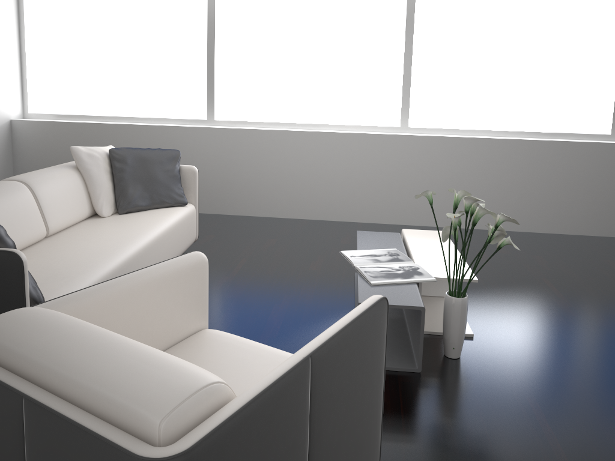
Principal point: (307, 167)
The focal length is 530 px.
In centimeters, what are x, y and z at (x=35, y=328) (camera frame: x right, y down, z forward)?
(-61, 36, 119)

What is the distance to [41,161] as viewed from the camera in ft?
17.9

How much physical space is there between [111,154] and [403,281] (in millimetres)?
2269

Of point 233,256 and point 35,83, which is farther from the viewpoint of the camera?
point 35,83

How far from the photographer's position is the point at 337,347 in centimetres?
131

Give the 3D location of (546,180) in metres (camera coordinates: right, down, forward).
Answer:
(2.21, 0.13, 4.88)

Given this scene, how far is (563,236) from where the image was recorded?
4861mm

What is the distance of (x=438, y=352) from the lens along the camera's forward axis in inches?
102

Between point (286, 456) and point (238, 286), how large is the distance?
7.48 ft

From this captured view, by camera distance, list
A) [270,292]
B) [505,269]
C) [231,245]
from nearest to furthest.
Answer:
[270,292], [505,269], [231,245]

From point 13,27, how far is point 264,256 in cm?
370

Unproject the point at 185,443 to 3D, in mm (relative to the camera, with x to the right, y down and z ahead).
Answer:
(-203, 463, 885)

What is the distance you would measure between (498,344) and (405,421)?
89 centimetres

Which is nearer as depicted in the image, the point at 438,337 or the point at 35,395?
the point at 35,395

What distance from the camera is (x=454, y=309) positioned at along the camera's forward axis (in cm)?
248

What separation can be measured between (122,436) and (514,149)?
4.60 metres

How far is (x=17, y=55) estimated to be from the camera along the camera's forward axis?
18.0 ft

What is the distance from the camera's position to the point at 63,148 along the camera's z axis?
5413 millimetres

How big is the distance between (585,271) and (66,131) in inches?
192

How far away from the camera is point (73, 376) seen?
40.1 inches

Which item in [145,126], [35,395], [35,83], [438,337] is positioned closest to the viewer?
[35,395]

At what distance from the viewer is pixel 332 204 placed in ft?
16.9
